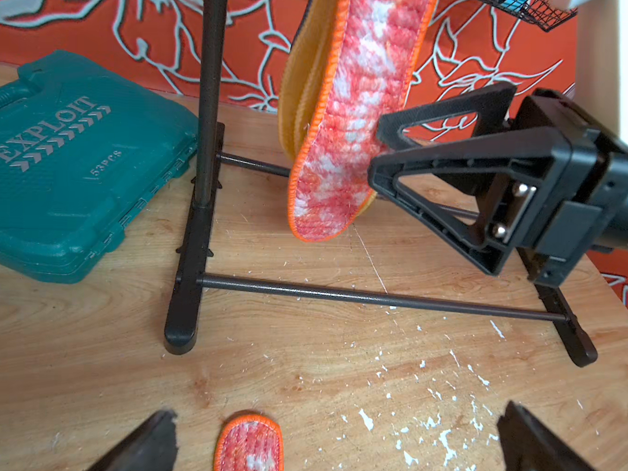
move needed by the fingertips to reach the green tool case located at column 35, row 171, gripper frame
A) 266 mm to the left, 17 mm up, 220 mm forward
B) 266 mm to the right, 17 mm up, 220 mm forward
A
move needed by the fingertips to reach the hanging red-white insole located at column 339, row 122, gripper frame
A) 8 mm to the right, 65 mm up, 144 mm forward
B) 8 mm to the right, 65 mm down, 144 mm forward
A
